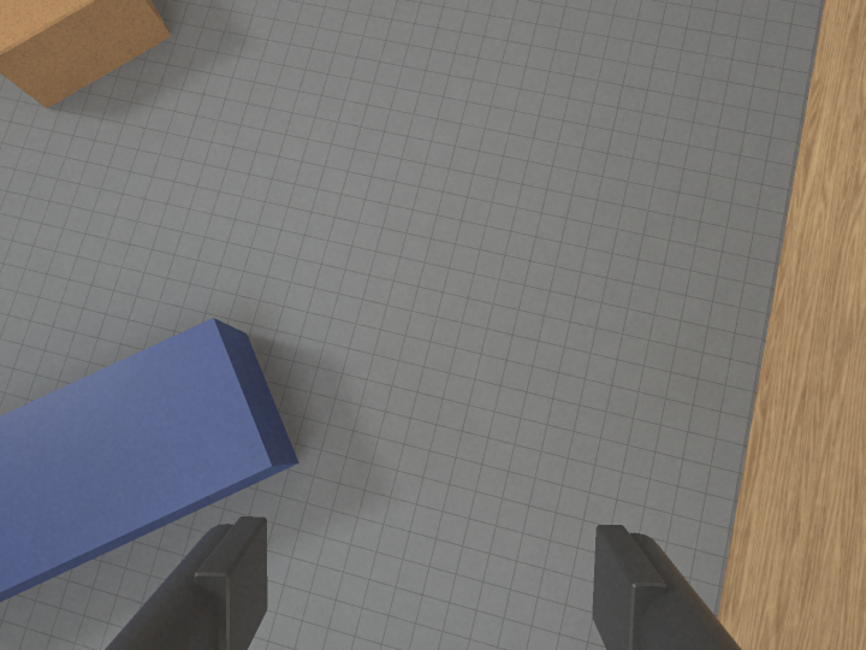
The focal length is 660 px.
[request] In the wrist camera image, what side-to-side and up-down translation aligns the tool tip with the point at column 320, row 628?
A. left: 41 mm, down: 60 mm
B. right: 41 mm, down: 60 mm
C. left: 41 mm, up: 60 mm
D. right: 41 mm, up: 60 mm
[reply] A. left: 41 mm, down: 60 mm
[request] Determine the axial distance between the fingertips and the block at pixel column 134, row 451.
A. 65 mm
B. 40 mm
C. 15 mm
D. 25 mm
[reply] A. 65 mm
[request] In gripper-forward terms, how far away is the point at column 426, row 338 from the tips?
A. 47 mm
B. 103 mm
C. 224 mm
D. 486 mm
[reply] B. 103 mm
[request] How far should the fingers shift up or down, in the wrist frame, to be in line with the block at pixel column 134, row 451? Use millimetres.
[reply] Up: 10 mm
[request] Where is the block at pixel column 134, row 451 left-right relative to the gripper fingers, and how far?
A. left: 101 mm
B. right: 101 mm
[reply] A. left: 101 mm
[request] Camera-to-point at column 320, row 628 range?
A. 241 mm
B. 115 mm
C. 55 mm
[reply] A. 241 mm
